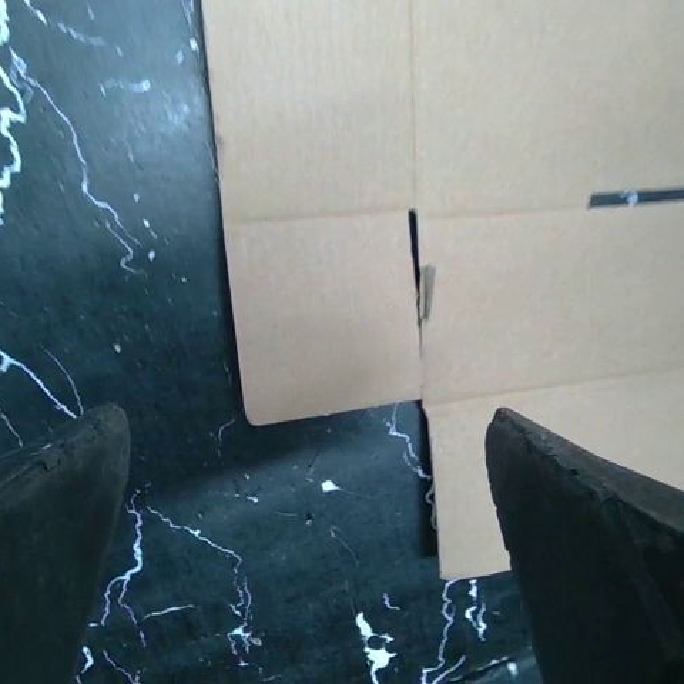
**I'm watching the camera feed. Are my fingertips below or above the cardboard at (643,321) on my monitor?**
below

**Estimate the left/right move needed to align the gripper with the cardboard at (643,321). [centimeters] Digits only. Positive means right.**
+11.8

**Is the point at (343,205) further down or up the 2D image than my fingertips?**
up

